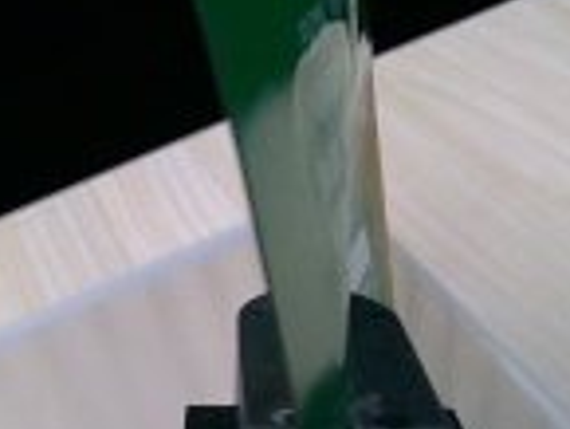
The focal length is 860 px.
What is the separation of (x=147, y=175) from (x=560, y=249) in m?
0.177

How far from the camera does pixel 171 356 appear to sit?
0.218 m

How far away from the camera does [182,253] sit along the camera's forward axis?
0.684 feet

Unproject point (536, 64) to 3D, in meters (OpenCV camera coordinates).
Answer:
(0.115, -0.068, 0.413)

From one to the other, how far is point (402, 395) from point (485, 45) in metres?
0.374

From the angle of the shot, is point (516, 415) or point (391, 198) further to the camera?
point (391, 198)

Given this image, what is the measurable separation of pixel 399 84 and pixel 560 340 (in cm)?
16.6

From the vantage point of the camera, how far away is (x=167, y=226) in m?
0.356

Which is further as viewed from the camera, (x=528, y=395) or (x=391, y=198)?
(x=391, y=198)

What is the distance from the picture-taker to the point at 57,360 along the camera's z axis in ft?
0.663

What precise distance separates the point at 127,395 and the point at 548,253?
0.573 ft

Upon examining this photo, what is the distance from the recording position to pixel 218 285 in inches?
8.44

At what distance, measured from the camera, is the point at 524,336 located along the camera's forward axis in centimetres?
29.4

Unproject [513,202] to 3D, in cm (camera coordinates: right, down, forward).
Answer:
(8.8, -0.4, 34.4)

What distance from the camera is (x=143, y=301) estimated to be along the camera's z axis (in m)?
0.207

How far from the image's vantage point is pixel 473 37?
0.438 m

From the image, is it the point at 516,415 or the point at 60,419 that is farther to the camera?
the point at 60,419

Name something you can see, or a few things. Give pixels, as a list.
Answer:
- green snack packet (285, 76)
